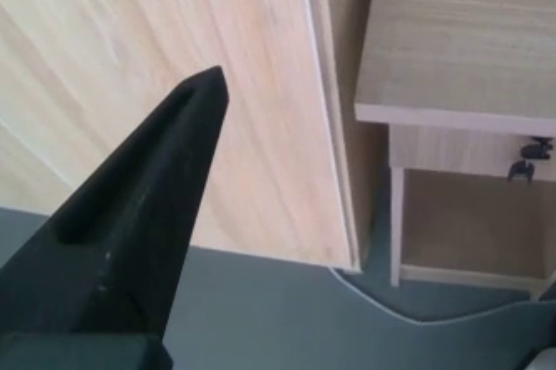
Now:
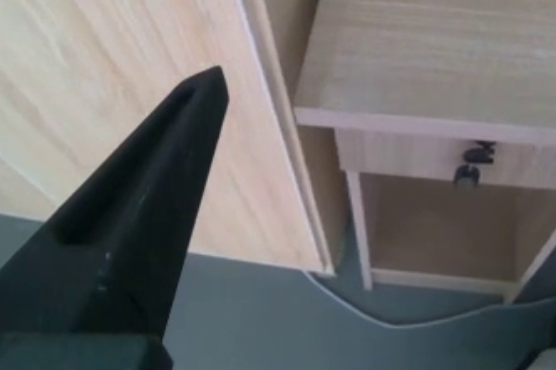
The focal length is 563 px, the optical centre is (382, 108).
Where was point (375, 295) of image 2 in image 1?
[402, 292]
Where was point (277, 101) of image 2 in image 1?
[328, 97]
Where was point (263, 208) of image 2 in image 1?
[299, 205]
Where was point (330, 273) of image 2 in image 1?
[357, 270]
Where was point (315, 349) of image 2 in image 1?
[343, 345]
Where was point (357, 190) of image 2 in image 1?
[400, 186]
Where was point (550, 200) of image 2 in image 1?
out of view
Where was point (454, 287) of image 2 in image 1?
[480, 283]
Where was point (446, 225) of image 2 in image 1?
[473, 221]
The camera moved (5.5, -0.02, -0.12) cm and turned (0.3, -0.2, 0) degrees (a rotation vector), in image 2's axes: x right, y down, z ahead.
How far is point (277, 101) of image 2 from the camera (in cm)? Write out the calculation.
Same point in image 1: (328, 97)
Lens distortion: small
With the camera's turn undone = (328, 97) rotated by (-0.3, 0.2, 0) degrees = (330, 100)
Shift in x = 330 - 277 = 53 px
Pixels from centre = 330 - 382 = -52 px
Depth = (focal length · move right - pixels from centre · move ahead) / shift = (563 · 5.5 - (-52) · (-0.12)) / 53 = (3096.5 - 6.24) / 53 = 3090.26 / 53 = 58.3 cm
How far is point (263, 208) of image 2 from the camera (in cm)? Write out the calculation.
Same point in image 1: (299, 205)
Lens distortion: small
With the camera's turn undone = (299, 205) rotated by (-0.3, 0.2, 0) degrees = (301, 208)
Shift in x = 301 - 263 = 38 px
Pixels from centre = 301 - 382 = -81 px
Depth = (focal length · move right - pixels from centre · move ahead) / shift = (563 · 5.5 - (-81) · (-0.12)) / 38 = (3096.5 - 9.72) / 38 = 3086.78 / 38 = 81.2 cm
